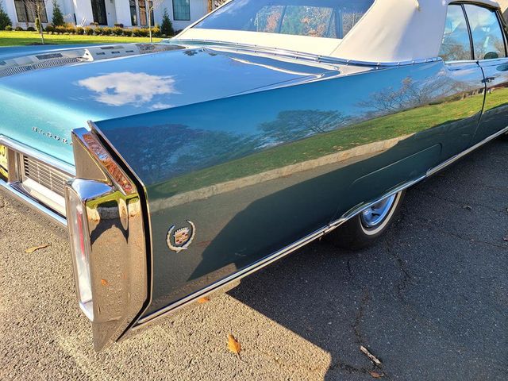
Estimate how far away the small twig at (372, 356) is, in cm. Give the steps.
Opposite edges: (360, 345), (380, 365)
True span ≈ 10.5 cm
Span in pixels = √((380 - 360)² + (365 - 345)²) = 28 px
Focal length ≈ 380 px
Distance from the camera = focal length × true span / span in pixels = 380 × 10.5 / 28 = 142.5 cm
